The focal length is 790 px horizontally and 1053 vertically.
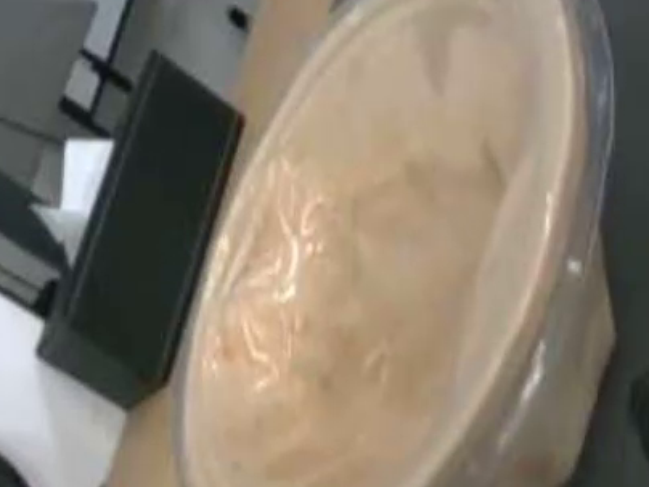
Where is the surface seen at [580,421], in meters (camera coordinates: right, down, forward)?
(0.063, 0.034, 0.200)

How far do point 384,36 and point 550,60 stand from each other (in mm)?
97

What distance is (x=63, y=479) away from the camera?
2.091ft

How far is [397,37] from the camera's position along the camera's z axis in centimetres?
25.5

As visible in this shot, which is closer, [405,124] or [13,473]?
[405,124]

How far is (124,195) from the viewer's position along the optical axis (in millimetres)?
594

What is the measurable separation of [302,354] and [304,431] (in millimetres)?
25

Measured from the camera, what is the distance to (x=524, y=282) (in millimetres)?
146

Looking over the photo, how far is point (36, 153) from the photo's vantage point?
1903 mm

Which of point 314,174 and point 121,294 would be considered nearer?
point 314,174

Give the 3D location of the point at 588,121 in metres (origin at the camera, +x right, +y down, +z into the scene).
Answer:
(0.050, -0.017, 0.159)

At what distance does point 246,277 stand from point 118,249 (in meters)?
0.315

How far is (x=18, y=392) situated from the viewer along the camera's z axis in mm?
643

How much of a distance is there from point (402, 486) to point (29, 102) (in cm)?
181.6

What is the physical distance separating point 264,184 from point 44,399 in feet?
1.422

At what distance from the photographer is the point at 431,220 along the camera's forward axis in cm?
25.7

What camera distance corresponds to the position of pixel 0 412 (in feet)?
2.071

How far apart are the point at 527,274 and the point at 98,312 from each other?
1.526 ft

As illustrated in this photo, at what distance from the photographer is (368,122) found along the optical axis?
0.897 ft

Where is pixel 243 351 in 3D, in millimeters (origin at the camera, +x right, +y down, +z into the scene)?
(-29, 29, 275)
